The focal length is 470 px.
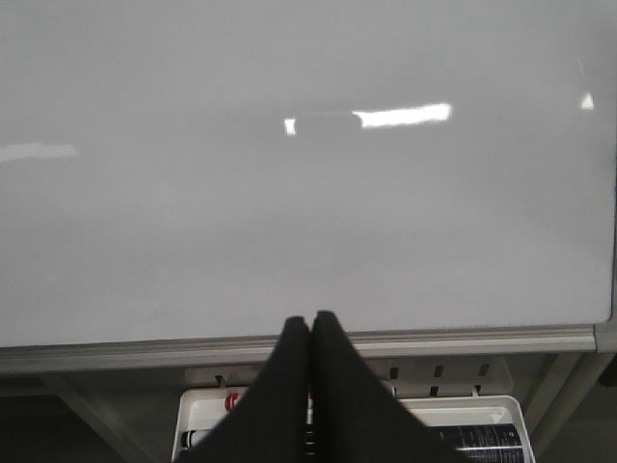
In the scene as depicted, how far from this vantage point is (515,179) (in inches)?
11.40

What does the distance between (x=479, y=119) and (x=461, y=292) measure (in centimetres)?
11.1

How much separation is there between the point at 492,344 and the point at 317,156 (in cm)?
16.9

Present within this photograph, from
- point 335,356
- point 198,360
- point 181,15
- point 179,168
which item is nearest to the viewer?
point 335,356

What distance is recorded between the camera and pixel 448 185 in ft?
0.96

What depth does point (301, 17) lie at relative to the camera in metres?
0.27

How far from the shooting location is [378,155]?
28.9 centimetres

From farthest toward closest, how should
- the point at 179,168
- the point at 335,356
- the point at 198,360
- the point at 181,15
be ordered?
the point at 198,360 > the point at 179,168 > the point at 181,15 > the point at 335,356

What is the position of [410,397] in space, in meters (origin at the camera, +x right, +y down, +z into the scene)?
(0.097, 0.174, 0.469)

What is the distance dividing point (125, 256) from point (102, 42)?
0.432 ft

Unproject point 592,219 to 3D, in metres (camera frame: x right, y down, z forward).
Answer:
(0.173, -0.001, 0.295)

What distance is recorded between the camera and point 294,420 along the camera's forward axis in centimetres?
7.1

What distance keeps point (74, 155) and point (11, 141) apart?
4.0 centimetres

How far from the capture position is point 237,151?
0.957 feet

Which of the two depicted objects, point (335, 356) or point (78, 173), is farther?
point (78, 173)

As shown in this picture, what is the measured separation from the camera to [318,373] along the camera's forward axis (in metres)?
0.09

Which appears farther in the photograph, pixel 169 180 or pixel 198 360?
pixel 198 360

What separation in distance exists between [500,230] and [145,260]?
0.755 feet

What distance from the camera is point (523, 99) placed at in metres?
0.28

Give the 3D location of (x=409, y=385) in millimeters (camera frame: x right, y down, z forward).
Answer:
(93, 156, 453)

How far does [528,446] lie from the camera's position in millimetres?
426

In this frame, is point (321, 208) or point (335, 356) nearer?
point (335, 356)

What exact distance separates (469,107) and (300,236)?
12.9 cm
